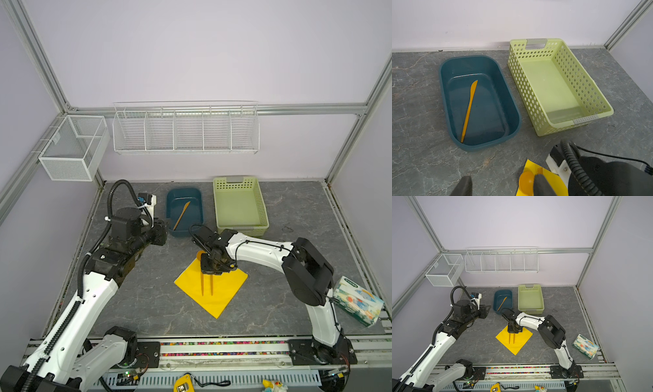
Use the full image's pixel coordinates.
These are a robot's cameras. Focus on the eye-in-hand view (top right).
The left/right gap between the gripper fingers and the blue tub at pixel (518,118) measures 0.046 meters right.
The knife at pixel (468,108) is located 0.324 meters from the end effector's fingertips.
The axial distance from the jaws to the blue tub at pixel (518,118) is 0.240 meters.
